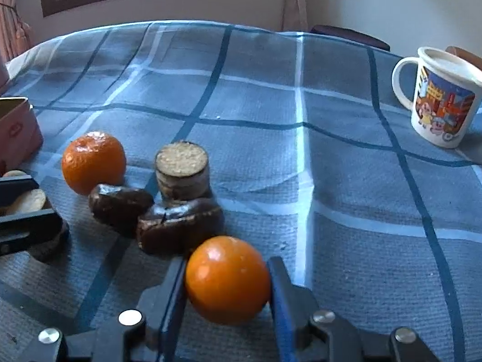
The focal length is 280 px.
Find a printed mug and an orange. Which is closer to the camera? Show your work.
Printed mug: at (451, 88), depth ≈ 19.7 cm
Orange: at (227, 273), depth ≈ 9.7 cm
Comparison: 9.7 < 19.7
Closer to the camera: orange
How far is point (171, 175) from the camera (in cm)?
15.7
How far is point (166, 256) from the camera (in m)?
0.145
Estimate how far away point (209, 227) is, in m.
0.128
